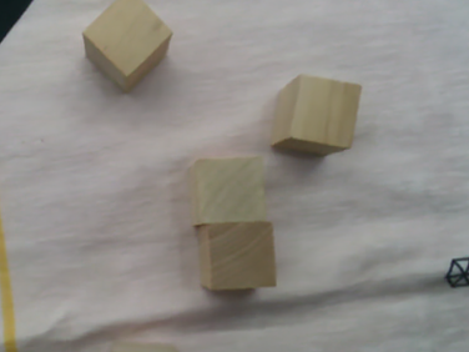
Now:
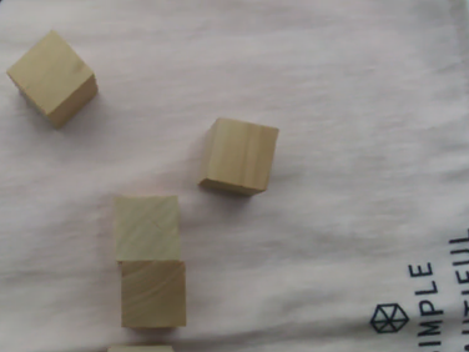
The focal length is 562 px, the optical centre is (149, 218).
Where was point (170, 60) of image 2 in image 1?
[238, 20]
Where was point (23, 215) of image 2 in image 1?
[95, 182]
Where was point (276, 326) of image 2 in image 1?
[353, 285]
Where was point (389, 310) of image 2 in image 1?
[464, 263]
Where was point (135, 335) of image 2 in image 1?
[214, 299]
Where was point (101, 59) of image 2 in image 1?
[168, 20]
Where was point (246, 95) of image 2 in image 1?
[316, 54]
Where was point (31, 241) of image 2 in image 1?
[105, 208]
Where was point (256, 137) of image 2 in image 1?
[340, 94]
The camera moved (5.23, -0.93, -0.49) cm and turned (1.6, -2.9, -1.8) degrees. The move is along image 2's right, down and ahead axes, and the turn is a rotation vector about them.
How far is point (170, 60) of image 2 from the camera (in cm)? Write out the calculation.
In image 1: (238, 20)
Lens distortion: small
Corrected for the turn = (238, 20) rotated by (-1.6, 2.9, 1.8) degrees = (272, 39)
Disparity in x = 272 - 170 = 102 px
Pixels from centre = 272 - 149 = 123 px
Depth = (focal length × move right - pixels from centre × move ahead) / disparity = (562 × 5.23 - 123 × (-0.49)) / 102 = (2939.26 - (-60.27)) / 102 = 2999.53 / 102 = 29.4 cm
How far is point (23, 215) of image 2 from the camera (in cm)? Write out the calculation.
In image 1: (95, 182)
Lens distortion: small
Corrected for the turn = (95, 182) rotated by (-1.6, 2.9, 1.8) degrees = (125, 197)
Disparity in x = 125 - 23 = 102 px
Pixels from centre = 125 - 149 = -24 px
Depth = (focal length × move right - pixels from centre × move ahead) / disparity = (562 × 5.23 - (-24) × (-0.49)) / 102 = (2939.26 - 11.76) / 102 = 2927.5 / 102 = 28.7 cm
